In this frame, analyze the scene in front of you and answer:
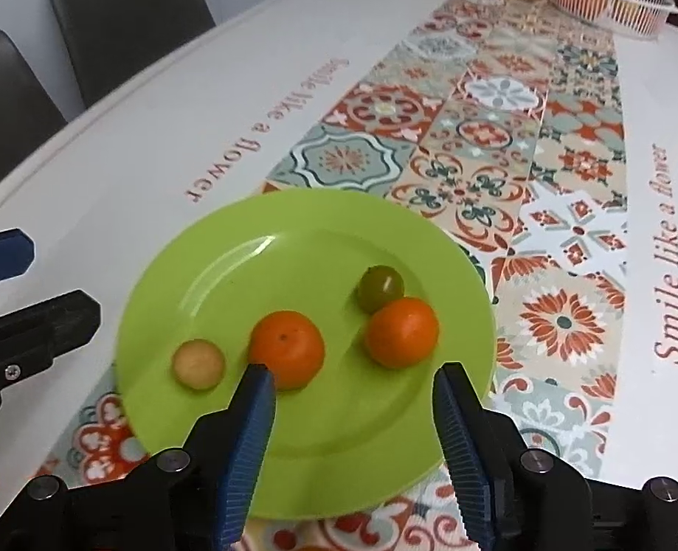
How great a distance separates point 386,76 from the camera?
1.550 ft

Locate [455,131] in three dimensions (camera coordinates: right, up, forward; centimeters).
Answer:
(10.7, 13.2, 39.7)

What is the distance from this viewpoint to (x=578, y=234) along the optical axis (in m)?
0.31

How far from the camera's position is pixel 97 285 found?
305 mm

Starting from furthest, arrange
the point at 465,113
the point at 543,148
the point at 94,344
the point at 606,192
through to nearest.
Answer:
the point at 465,113
the point at 543,148
the point at 606,192
the point at 94,344

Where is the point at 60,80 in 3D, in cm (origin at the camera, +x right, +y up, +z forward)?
(-64.0, 43.3, 82.3)

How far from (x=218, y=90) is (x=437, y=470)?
447mm

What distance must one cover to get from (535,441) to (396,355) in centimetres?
9.2

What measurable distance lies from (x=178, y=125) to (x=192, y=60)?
177 millimetres

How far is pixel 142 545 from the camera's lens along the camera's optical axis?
57 mm

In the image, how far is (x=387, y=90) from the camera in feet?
1.48

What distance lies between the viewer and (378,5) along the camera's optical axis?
64.2cm

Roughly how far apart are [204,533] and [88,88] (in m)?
1.01

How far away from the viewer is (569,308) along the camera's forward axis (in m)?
0.27

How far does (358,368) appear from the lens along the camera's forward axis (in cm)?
25.1

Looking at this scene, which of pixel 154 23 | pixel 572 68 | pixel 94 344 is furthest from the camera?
pixel 154 23

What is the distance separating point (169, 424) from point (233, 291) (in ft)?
0.32

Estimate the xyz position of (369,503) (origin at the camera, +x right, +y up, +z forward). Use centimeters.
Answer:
(1.3, -10.4, 18.9)

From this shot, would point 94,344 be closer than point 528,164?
Yes

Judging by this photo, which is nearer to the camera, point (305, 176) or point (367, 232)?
point (367, 232)

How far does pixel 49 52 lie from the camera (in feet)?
2.52

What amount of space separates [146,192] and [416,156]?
236 mm

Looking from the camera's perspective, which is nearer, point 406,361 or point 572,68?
point 406,361
